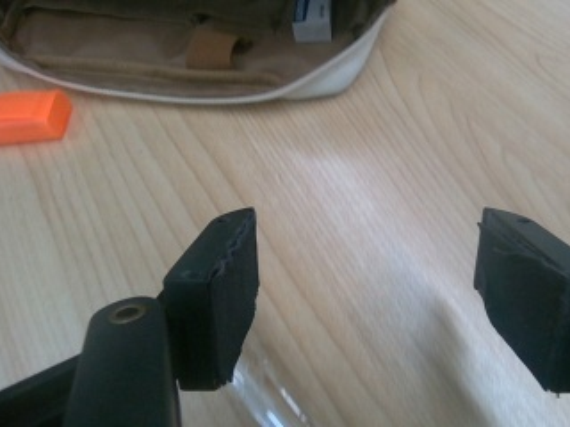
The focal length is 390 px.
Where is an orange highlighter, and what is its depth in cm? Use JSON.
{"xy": [13, 118], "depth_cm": 18.0}
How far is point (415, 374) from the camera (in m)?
0.127
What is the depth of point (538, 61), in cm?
18.0
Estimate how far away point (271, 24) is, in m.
0.197
